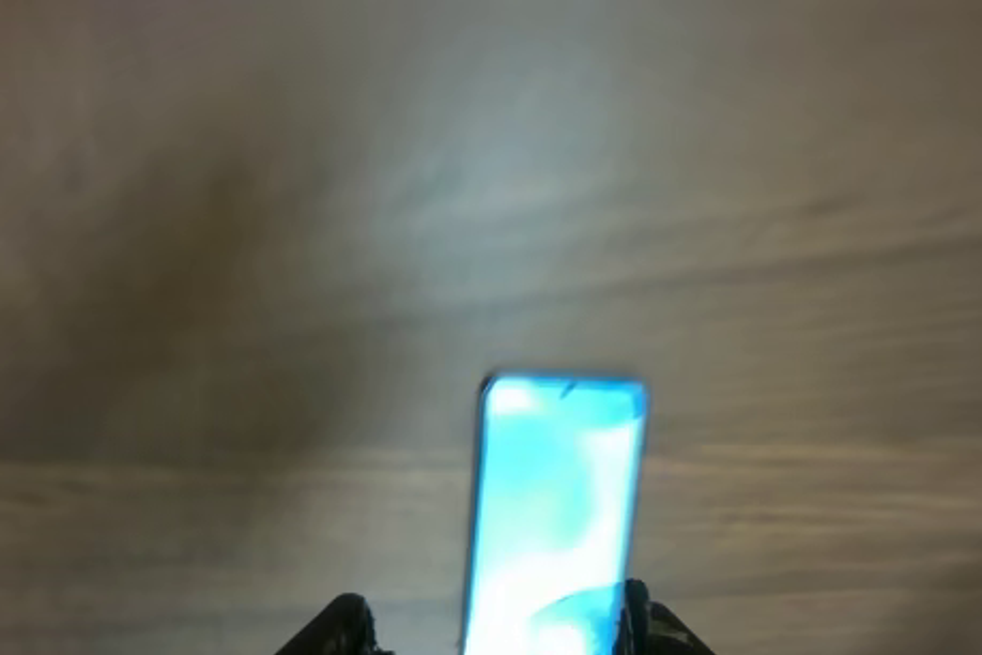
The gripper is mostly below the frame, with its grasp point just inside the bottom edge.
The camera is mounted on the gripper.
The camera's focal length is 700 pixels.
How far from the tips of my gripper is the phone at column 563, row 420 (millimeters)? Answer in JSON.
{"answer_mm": 224}

